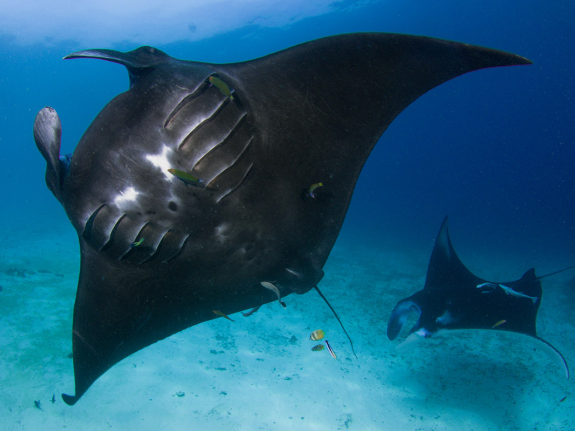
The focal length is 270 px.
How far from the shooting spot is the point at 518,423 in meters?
4.82

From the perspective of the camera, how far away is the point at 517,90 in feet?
174

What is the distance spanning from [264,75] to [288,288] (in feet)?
4.71

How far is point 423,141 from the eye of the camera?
76545 mm

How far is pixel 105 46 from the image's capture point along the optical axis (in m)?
37.3

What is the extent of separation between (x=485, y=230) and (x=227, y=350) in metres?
40.4

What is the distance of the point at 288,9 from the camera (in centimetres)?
2972

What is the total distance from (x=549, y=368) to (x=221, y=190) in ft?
27.6

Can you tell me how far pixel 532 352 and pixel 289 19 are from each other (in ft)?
121

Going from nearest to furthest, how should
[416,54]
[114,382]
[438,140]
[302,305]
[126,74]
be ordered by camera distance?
[416,54] < [114,382] < [302,305] < [126,74] < [438,140]

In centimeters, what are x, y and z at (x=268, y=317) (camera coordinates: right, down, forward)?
(-53, 285, 760)

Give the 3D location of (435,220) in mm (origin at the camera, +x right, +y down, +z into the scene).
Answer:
(23311, 810, 42705)

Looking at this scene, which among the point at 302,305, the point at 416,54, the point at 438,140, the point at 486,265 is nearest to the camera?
the point at 416,54

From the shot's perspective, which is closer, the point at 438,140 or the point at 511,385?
the point at 511,385

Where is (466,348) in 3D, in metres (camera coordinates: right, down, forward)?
(4.41, 3.28, 6.66)

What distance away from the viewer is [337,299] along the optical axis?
30.4 ft

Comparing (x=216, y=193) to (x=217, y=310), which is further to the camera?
(x=217, y=310)

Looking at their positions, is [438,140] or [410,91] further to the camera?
[438,140]

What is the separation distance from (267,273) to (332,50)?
1.49m

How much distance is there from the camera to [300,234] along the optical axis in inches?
73.8

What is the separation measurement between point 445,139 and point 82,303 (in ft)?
295

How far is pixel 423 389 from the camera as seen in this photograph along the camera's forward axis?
5472 millimetres

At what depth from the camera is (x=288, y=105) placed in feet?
5.52
